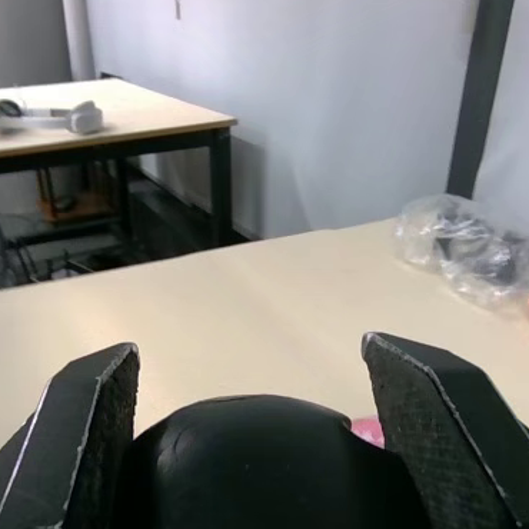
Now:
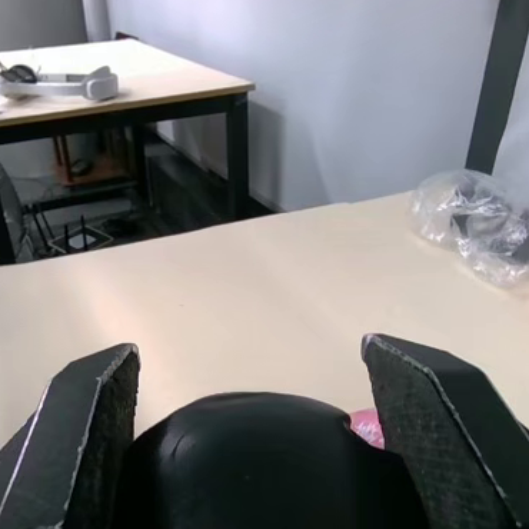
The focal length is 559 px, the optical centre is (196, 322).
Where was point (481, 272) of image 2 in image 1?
[466, 293]
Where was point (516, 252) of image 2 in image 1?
[500, 273]
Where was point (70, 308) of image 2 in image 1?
[54, 332]
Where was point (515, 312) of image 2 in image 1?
[502, 331]
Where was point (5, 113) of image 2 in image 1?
out of view
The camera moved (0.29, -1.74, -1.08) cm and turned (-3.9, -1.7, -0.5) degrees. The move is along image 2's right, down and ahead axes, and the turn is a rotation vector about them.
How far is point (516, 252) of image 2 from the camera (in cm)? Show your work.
Same point in image 1: (500, 273)
Lens distortion: too large to triangulate
Depth by eye ≈ 65.4 cm
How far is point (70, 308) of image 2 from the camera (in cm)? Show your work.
Same point in image 1: (54, 332)
Lens distortion: small
Corrected for the turn = (54, 332) rotated by (3.9, 1.7, 0.5) degrees = (71, 293)
Shift in y = 293 − 308 = -15 px
Pixels from centre = 293 − 322 = -29 px
Depth = (focal length × move down − pixels from centre × move ahead) / shift = (559 × (-1.74) − (-29) × (-1.08)) / (-15) = (-972.66 − 31.32) / (-15) = -1003.98 / (-15) = 66.9 cm
